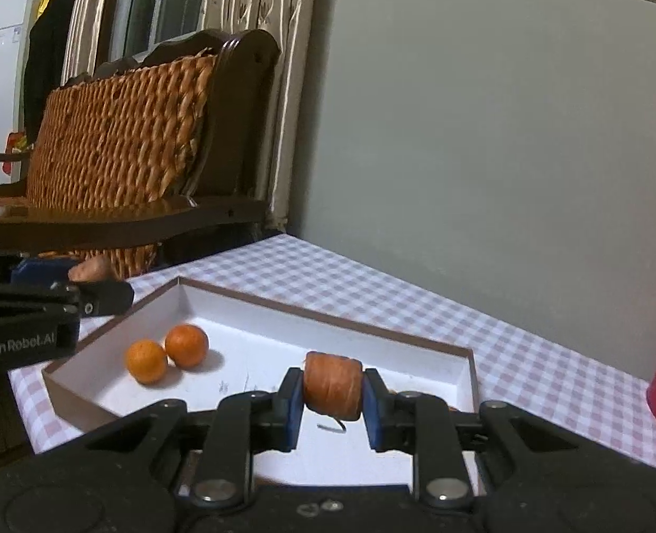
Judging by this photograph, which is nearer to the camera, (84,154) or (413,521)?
(413,521)

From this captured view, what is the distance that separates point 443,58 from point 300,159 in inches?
13.96

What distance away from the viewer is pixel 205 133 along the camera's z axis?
0.671 metres

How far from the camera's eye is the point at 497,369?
16.45 inches

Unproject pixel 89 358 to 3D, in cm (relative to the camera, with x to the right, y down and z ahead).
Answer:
(-20.8, 7.8, 29.2)

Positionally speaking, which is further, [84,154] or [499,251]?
[84,154]

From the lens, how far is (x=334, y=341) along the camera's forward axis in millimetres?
397

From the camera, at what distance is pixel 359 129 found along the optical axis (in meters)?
0.684

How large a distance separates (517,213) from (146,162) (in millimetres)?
698

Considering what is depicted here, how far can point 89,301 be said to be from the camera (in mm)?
165

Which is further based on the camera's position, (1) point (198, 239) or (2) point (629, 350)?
(1) point (198, 239)

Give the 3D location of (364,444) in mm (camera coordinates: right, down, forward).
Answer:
(29, 142, 294)

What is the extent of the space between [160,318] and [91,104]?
1048mm

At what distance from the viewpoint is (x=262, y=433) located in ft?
0.297

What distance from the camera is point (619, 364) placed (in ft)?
1.501

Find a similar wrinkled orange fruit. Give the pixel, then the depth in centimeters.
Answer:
[333, 386], 12.9 centimeters

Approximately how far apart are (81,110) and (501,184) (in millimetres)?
1317

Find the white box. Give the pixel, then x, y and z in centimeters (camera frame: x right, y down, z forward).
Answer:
(262, 331), at (-7.0, 7.0, 41.7)

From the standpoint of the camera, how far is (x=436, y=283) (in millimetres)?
645
